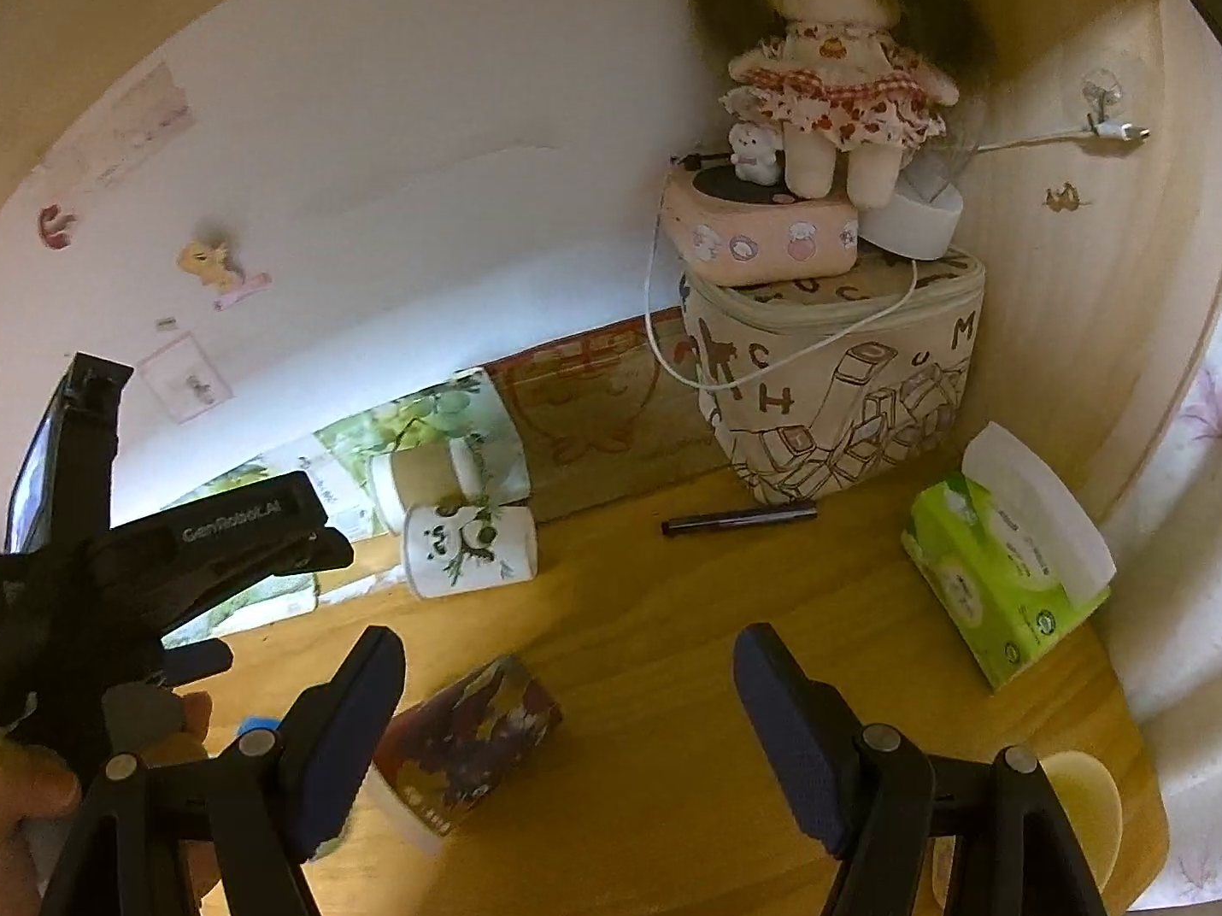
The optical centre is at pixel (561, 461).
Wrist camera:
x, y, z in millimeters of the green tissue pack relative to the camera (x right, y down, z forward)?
(251, 39, 216)
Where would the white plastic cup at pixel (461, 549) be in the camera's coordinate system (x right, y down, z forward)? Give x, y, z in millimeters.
(-73, 39, 342)
